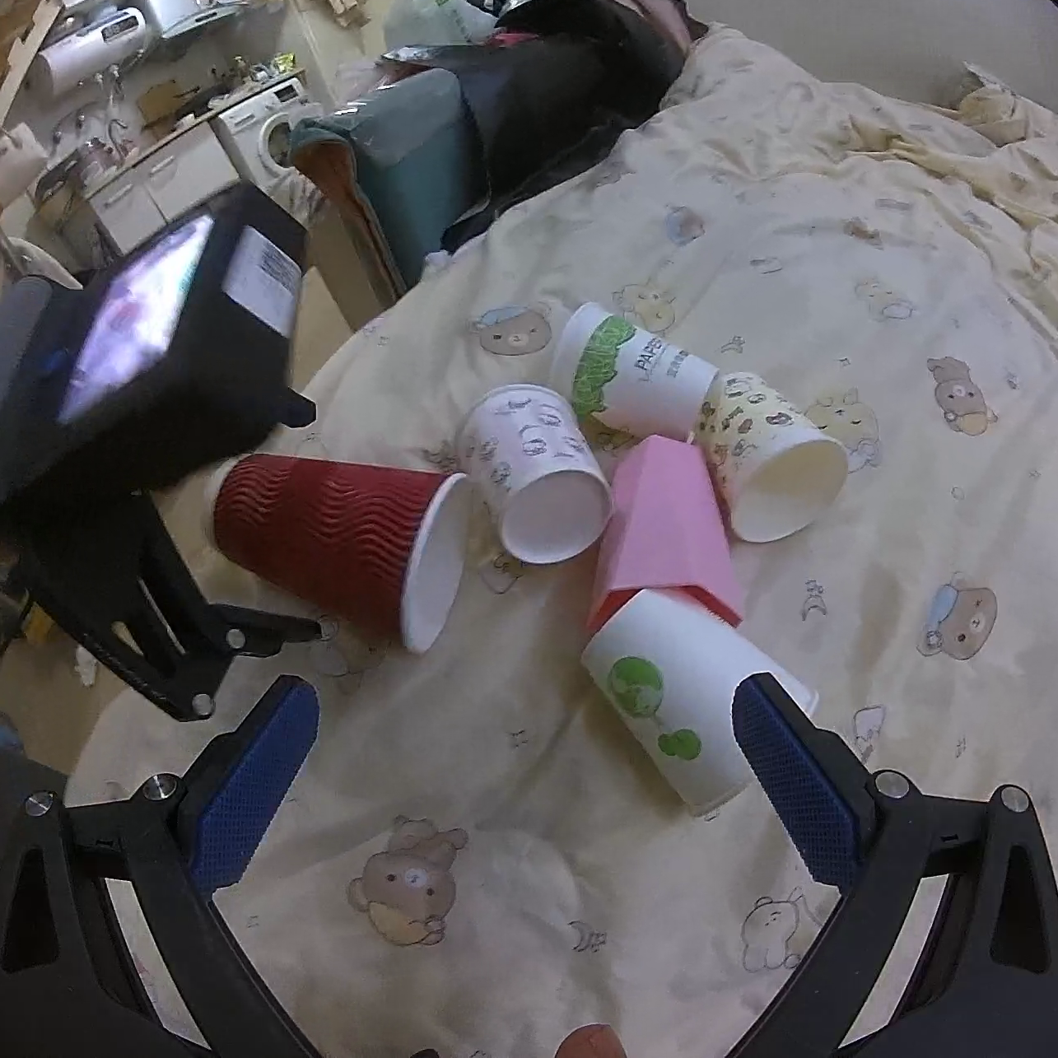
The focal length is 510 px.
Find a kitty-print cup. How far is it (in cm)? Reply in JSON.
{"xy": [529, 458], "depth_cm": 22.1}
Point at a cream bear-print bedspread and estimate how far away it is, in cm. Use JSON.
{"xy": [945, 677], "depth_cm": 18.4}
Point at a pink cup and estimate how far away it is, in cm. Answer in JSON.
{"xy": [666, 539], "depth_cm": 20.4}
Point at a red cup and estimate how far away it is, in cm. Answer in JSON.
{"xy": [369, 542], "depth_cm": 20.1}
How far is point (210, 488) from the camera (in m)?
0.227
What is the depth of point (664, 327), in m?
0.327
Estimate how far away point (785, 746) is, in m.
0.082
